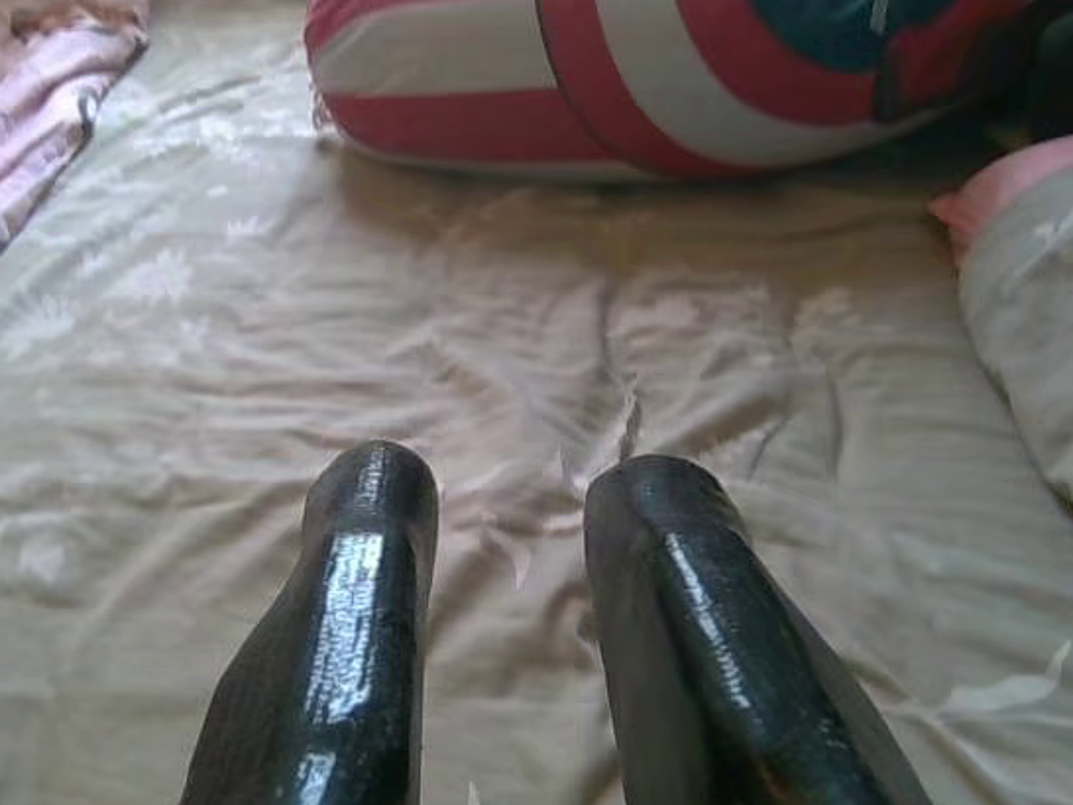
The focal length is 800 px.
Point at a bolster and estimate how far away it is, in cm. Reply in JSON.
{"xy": [643, 79], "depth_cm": 63.2}
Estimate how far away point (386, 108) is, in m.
0.726
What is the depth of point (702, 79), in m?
0.621
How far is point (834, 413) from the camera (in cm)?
51.0
